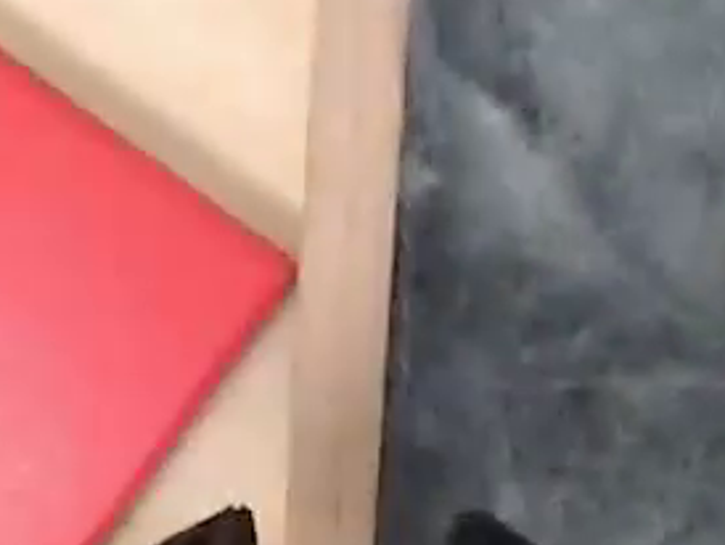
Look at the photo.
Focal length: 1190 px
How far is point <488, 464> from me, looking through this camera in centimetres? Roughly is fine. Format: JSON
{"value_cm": 15}
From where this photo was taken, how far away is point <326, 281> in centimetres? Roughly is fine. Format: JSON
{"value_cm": 14}
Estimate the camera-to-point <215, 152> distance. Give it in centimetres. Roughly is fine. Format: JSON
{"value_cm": 14}
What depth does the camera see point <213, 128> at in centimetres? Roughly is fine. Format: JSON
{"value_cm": 14}
